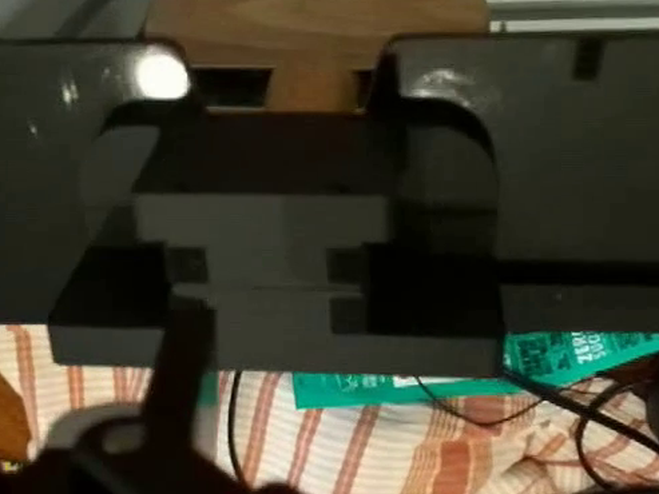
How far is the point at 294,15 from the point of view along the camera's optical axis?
0.33 metres

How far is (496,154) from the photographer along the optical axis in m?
0.24

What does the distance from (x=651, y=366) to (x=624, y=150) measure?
370 mm

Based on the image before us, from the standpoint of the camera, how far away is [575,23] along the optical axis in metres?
0.45

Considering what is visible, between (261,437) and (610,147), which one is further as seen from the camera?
(261,437)

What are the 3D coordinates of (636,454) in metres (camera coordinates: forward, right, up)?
(0.607, 0.187, -0.127)

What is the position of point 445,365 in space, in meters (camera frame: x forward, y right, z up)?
(0.211, 0.025, -0.025)

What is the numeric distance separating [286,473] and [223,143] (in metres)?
0.37

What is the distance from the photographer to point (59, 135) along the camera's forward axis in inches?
9.45

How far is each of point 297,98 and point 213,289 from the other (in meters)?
0.10

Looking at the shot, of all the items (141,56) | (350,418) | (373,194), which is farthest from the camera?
(350,418)

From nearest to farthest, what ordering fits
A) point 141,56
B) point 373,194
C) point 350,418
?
point 373,194, point 141,56, point 350,418

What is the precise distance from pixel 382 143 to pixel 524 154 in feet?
0.13

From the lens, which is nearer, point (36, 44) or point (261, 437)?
point (36, 44)

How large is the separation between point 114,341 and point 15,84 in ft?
0.23

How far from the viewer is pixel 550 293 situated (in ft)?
0.81

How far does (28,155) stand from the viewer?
243 millimetres

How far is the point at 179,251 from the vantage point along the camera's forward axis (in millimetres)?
202

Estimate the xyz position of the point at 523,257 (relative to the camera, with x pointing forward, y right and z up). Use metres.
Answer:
(0.250, 0.049, -0.003)

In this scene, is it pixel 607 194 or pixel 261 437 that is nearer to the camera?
pixel 607 194

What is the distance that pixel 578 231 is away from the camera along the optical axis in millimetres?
246

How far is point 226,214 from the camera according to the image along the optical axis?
0.20 metres

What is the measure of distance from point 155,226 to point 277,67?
0.12m
